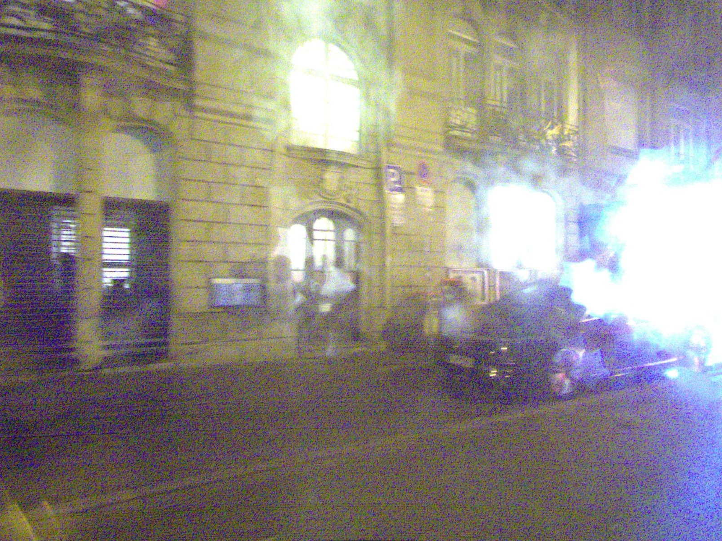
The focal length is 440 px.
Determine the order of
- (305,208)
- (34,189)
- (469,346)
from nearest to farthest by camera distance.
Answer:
(469,346) → (34,189) → (305,208)

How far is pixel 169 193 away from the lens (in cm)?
713

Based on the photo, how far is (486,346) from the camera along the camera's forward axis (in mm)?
5581

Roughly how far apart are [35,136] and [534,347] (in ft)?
23.8

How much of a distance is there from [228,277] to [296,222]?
1662 mm

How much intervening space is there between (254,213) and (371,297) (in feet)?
9.20

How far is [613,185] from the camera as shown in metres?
12.7

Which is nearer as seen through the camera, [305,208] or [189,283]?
[189,283]

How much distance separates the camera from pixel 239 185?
749 centimetres

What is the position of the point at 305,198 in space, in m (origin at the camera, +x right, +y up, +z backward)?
(-1.02, 1.28, -8.23)

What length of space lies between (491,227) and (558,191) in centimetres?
263

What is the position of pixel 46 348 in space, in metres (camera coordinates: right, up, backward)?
(-4.96, -1.19, -7.10)

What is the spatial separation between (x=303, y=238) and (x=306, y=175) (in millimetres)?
1139

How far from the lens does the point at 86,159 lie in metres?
6.46

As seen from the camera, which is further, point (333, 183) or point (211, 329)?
point (333, 183)

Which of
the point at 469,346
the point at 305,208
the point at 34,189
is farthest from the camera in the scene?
the point at 305,208

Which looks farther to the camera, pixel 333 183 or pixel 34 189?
pixel 333 183

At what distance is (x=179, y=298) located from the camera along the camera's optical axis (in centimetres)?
700

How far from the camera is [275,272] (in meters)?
7.87

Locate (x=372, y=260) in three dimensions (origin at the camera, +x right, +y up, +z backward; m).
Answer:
(0.24, 0.19, -8.91)

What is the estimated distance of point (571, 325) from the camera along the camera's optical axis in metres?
5.62

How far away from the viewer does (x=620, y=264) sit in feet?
34.6

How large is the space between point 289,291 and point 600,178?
9.56 metres
